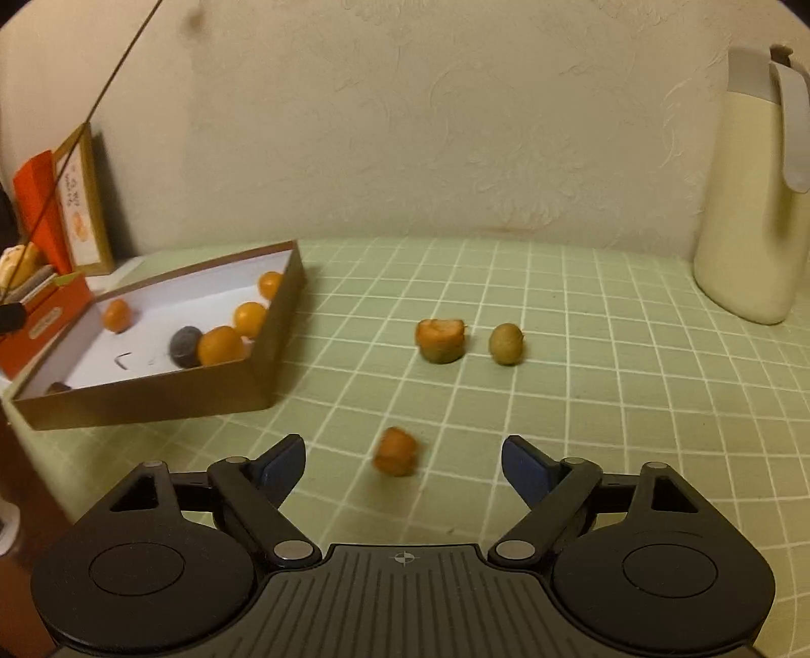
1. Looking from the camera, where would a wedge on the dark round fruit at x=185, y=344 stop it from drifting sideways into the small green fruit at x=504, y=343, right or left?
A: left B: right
B: right
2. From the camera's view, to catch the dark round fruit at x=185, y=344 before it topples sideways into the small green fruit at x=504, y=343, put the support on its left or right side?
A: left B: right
B: right
